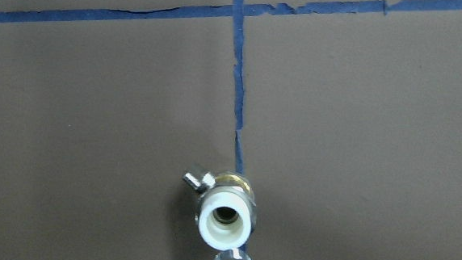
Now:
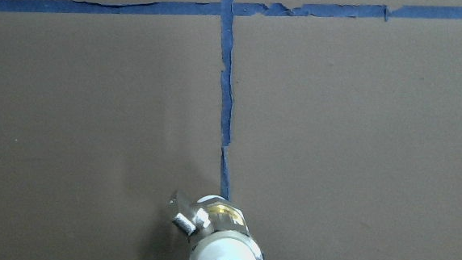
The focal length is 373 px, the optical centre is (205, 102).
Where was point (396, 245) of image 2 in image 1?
[393, 215]
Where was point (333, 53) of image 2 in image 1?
[335, 46]
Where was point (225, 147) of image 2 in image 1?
[238, 130]
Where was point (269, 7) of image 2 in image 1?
[275, 7]
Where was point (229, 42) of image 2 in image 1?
[240, 39]
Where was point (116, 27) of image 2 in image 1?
[145, 30]
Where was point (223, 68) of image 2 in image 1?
[235, 62]
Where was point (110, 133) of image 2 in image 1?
[142, 119]
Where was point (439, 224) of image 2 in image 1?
[434, 198]
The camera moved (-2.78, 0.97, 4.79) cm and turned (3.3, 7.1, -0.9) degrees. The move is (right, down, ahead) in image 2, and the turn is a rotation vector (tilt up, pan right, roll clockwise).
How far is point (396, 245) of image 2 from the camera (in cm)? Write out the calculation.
In image 1: (393, 215)
Lens distortion: small
Without the rotation = (393, 215) rotated by (-3.3, -7.1, 0.9) degrees = (339, 235)
Shift in x = 339 - 396 = -57 px
Pixels from centre = 339 - 205 = 134 px
Depth = (focal length × move right - pixels from centre × move ahead) / shift = (373 × (-2.78) - 134 × 4.79) / (-57) = (-1036.94 - 641.86) / (-57) = -1678.8 / (-57) = 29.5 cm
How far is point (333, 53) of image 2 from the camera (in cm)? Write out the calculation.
In image 1: (335, 46)
Lens distortion: small
Without the rotation = (335, 46) rotated by (-3.3, -7.1, 0.9) degrees = (285, 71)
Shift in x = 285 - 333 = -48 px
Pixels from centre = 285 - 205 = 80 px
Depth = (focal length × move right - pixels from centre × move ahead) / shift = (373 × (-2.78) - 80 × 4.79) / (-48) = (-1036.94 - 383.2) / (-48) = -1420.14 / (-48) = 29.6 cm
